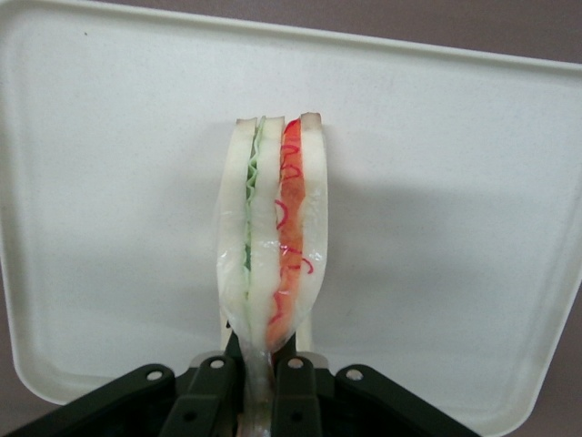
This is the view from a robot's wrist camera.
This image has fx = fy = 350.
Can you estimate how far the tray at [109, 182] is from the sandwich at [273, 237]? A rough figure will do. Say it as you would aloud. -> Fourteen centimetres.
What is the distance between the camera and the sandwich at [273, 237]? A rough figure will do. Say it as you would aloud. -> Fourteen centimetres.
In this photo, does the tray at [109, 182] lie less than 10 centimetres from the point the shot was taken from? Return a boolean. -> False
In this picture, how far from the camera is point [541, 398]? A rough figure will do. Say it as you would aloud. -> Twenty-seven centimetres.
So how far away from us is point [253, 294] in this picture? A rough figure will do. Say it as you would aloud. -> Fourteen centimetres.
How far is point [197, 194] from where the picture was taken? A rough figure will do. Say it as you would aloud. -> Twenty-three centimetres.
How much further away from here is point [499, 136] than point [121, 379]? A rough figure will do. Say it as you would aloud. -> Eleven centimetres.
